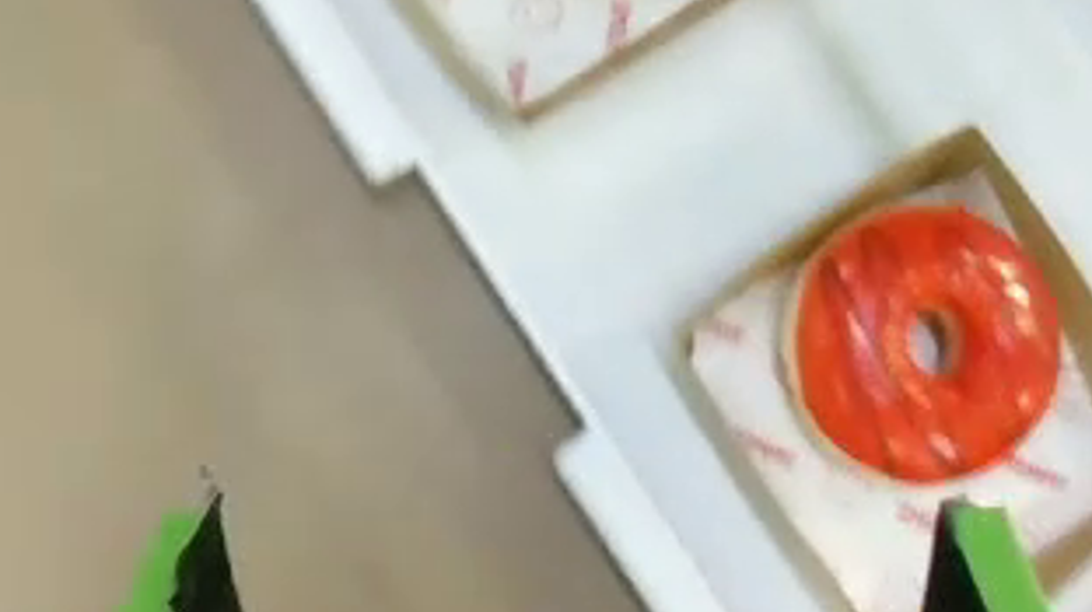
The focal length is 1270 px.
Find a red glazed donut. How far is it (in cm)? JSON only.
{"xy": [922, 330], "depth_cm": 40.0}
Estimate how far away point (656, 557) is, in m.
0.372
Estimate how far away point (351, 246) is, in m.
0.402
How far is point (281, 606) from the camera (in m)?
0.374
